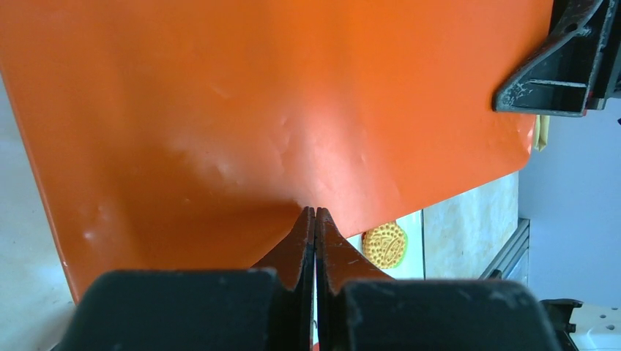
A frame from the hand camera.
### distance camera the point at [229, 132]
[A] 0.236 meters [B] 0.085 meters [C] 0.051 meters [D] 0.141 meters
[D] 0.141 meters

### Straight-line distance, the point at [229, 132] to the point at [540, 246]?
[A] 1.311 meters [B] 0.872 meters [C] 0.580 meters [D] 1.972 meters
[B] 0.872 meters

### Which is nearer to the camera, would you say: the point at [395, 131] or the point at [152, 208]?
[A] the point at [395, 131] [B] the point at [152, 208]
[B] the point at [152, 208]

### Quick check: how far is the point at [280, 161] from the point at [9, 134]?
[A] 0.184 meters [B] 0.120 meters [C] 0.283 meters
[B] 0.120 meters

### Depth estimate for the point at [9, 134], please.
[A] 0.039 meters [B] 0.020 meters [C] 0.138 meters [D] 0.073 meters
[C] 0.138 meters

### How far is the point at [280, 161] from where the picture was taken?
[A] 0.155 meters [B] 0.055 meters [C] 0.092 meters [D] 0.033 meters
[A] 0.155 meters

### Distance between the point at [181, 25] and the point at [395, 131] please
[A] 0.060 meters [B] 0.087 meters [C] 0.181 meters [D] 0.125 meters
[D] 0.125 meters

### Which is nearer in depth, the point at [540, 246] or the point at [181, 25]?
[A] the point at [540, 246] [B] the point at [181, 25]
[B] the point at [181, 25]

